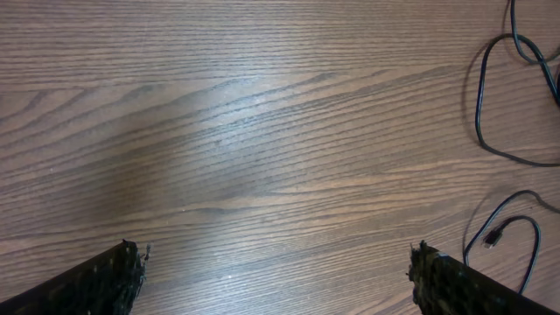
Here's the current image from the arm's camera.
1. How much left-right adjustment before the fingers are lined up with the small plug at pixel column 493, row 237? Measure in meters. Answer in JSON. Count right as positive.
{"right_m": 0.303}
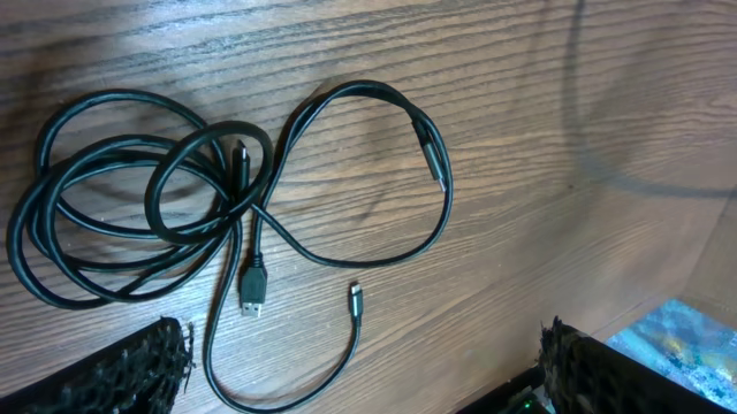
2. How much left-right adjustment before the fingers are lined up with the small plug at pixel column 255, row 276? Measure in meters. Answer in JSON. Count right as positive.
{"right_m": -0.074}
